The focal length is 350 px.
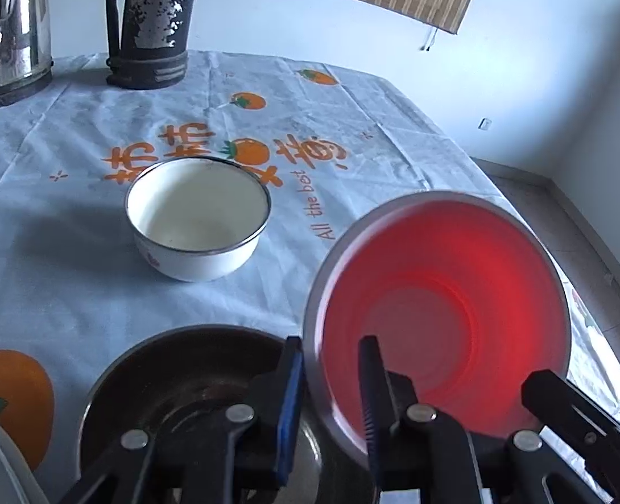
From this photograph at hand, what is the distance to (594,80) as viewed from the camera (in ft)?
6.459

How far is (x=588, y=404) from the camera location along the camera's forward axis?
3.52 inches

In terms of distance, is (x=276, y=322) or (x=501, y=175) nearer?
(x=276, y=322)

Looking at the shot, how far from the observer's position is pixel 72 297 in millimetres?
204

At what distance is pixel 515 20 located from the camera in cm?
160.3

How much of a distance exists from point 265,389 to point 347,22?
6.426ft

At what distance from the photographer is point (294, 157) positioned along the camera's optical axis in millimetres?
391

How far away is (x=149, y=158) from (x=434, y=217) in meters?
0.302

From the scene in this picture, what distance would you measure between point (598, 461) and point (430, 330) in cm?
10.2

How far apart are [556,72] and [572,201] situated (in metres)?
1.240

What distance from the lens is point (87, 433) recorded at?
10.6cm

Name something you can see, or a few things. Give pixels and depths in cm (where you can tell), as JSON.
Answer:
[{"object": "red bowl", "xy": [446, 303], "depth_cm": 16.0}, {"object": "dark metal bowl", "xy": [207, 394], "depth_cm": 15.1}, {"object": "white enamel bowl", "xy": [198, 223], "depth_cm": 27.9}, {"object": "steel kettle", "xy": [11, 30]}]

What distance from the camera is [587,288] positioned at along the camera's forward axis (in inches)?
73.14

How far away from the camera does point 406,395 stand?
8.7cm

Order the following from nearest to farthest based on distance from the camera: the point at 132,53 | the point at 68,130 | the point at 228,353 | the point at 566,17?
1. the point at 228,353
2. the point at 68,130
3. the point at 132,53
4. the point at 566,17

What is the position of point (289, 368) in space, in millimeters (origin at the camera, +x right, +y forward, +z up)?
(-6, 98, -34)

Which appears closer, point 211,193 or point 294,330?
point 294,330

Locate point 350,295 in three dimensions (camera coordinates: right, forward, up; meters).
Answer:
(0.017, 0.147, -0.018)
